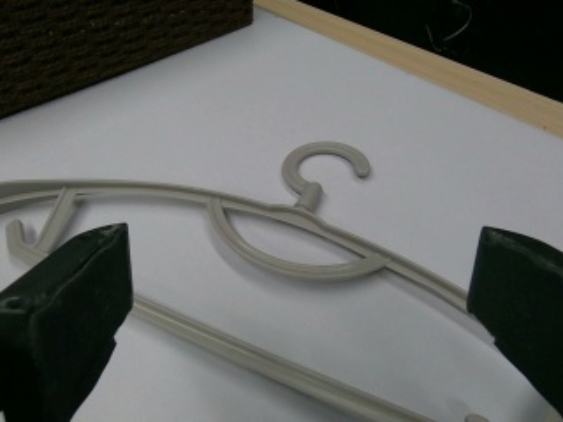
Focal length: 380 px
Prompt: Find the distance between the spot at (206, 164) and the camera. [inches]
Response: Maybe 11.7 inches.

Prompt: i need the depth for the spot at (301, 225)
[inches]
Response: Maybe 9.7 inches.

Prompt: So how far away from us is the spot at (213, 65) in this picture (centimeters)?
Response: The camera is 40.2 centimeters from the spot at (213, 65).

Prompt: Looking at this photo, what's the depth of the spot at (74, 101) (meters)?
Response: The camera is 0.360 meters from the spot at (74, 101).

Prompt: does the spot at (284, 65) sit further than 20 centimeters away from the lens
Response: Yes

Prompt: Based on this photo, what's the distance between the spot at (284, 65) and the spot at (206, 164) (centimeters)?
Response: ~16.7 centimeters

